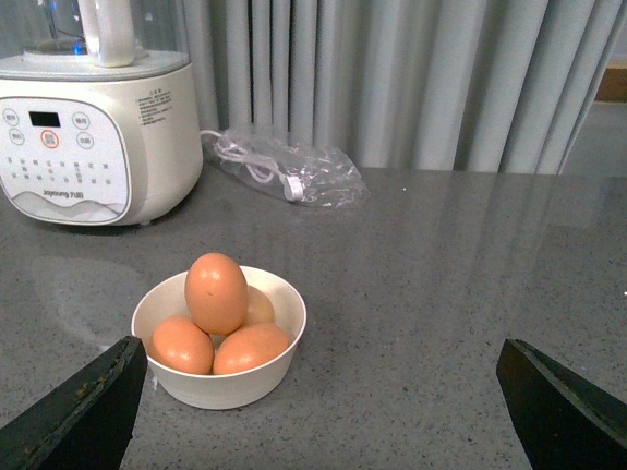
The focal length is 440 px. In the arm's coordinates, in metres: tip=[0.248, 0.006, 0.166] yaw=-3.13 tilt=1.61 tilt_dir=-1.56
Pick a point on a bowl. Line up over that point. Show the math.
Bowl: pixel (208, 392)
Where the gripper would land: below the image
Gap right in the image ≈ -0.056 m
Gap up in the image ≈ 0.120 m
Image right, in the arm's axes = (cos(yaw), sin(yaw)) = (cos(-3.13), sin(-3.13)) = (-1.000, -0.012)
Image up, in the arm's axes = (-sin(yaw), cos(yaw)) = (0.012, -1.000)
Move = gap right · image right + gap up · image up = -0.056 · (-1.000, -0.012) + 0.120 · (0.012, -1.000) = (0.057, -0.119) m
New position = tip + move = (0.248, 0.006) + (0.057, -0.119) = (0.305, -0.113) m
Distance to move = √(0.057² + (-0.119)²) = 0.132 m
Already lined up (within 0.02 m)? 0.132 ≥ 0.02, so no
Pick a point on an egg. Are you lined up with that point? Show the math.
Egg: pixel (216, 291)
Where the gripper would land: below the image
Gap right in the image ≈ -0.051 m
Gap up in the image ≈ 0.158 m
Image right, in the arm's axes = (cos(yaw), sin(yaw)) = (cos(-3.13), sin(-3.13)) = (-1.000, -0.012)
Image up, in the arm's axes = (-sin(yaw), cos(yaw)) = (0.012, -1.000)
Move = gap right · image right + gap up · image up = -0.051 · (-1.000, -0.012) + 0.158 · (0.012, -1.000) = (0.053, -0.157) m
New position = tip + move = (0.248, 0.006) + (0.053, -0.157) = (0.301, -0.151) m
Distance to move = √(0.053² + (-0.157)²) = 0.166 m
Lined up (within 0.02 m)? 0.166 ≥ 0.02, so no
